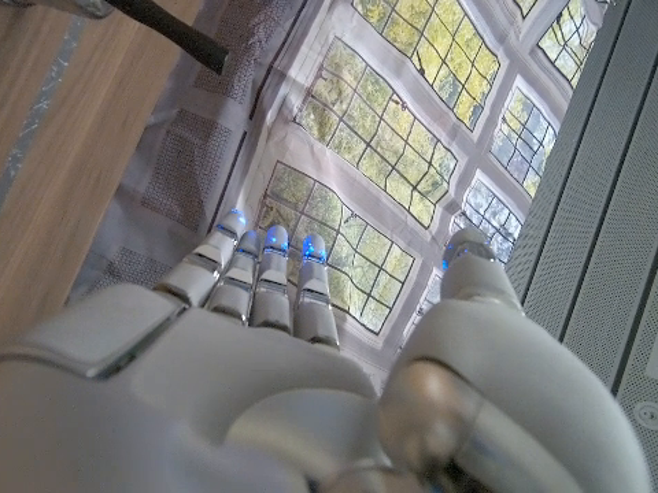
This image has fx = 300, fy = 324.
Query: Which is further off, the spot at pixel (387, 154) or the spot at pixel (155, 211)? Answer in a sentence.
Result: My answer is the spot at pixel (387, 154).
Query: Along the viewing direction, how far away is the spot at pixel (178, 154)? Answer in a sentence.
Result: Its depth is about 47.9 cm.
Query: For this image, determine the depth of the spot at pixel (352, 171). Tell me briefly.
Result: Around 55.0 cm.
